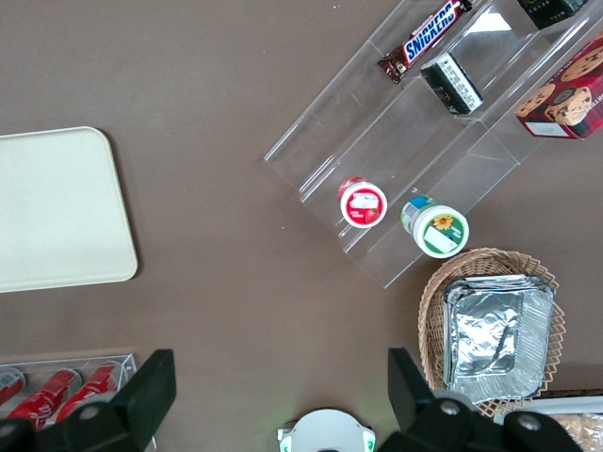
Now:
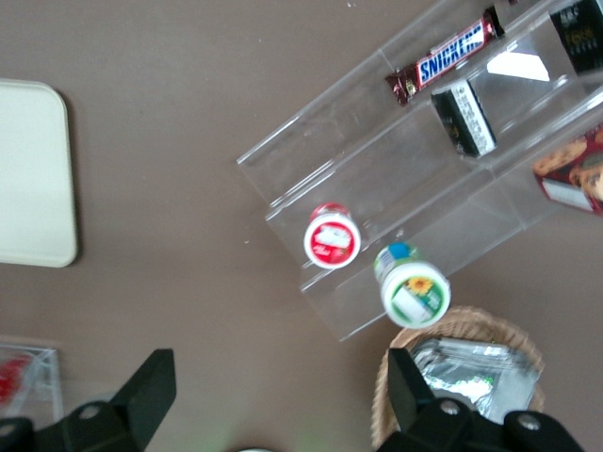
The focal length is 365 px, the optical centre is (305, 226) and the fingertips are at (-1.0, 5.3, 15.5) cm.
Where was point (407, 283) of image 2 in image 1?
[433, 221]
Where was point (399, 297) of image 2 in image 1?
[428, 234]
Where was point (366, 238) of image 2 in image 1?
[388, 201]
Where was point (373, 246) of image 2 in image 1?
[394, 206]
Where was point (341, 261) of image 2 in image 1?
[374, 219]
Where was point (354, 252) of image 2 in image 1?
[383, 210]
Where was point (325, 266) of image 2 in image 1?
[362, 226]
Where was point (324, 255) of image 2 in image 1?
[360, 217]
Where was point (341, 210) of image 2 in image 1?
[364, 180]
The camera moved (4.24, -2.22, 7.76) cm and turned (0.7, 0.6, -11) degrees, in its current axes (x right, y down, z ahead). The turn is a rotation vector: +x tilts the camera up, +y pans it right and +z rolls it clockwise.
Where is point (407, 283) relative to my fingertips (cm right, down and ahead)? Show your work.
Match in image 1: (433, 221)
Lens distortion: small
Corrected for the turn = (433, 221) rotated by (-0.7, -0.6, 11) degrees = (427, 250)
Parallax in y = 250 - 283 = -33 px
Pixels from centre = 250 - 226 = 24 px
Depth = (focal length * move down - pixels from centre * move ahead) / parallax = (365 * (-2.22) - 24 * 7.76) / (-33) = (-810.3 - 186.24) / (-33) = -996.54 / (-33) = 30.2 cm
Right of the camera = (x - centre x) * depth / focal length = (407 - 305) * 30.2 / 365 = 8.4 cm
Down from the camera = (y - centre y) * depth / focal length = (283 - 226) * 30.2 / 365 = 4.7 cm
Offset = (right, down, depth) - fingertips = (8.4, 4.7, 30.2) - (-1.0, 5.3, 15.5) = (9.4, -0.6, 14.7) cm
If I closed now, would that point be between the fingertips? no
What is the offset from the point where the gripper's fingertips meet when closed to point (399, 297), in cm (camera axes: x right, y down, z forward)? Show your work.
Match in image 1: (428, 234)
Lens distortion: small
Corrected for the turn = (428, 234) rotated by (-0.7, -0.6, 11) degrees = (420, 261)
Parallax in y = 261 - 297 = -36 px
Pixels from centre = 261 - 226 = 35 px
Depth = (focal length * move down - pixels from centre * move ahead) / parallax = (365 * (-2.22) - 35 * 7.76) / (-36) = (-810.3 - 271.6) / (-36) = -1081.9 / (-36) = 30.1 cm
Right of the camera = (x - centre x) * depth / focal length = (399 - 305) * 30.1 / 365 = 7.8 cm
Down from the camera = (y - centre y) * depth / focal length = (297 - 226) * 30.1 / 365 = 5.9 cm
Offset = (right, down, depth) - fingertips = (7.8, 5.9, 30.1) - (-1.0, 5.3, 15.5) = (8.8, 0.6, 14.6) cm
If I closed now, would that point be between the fingertips? no
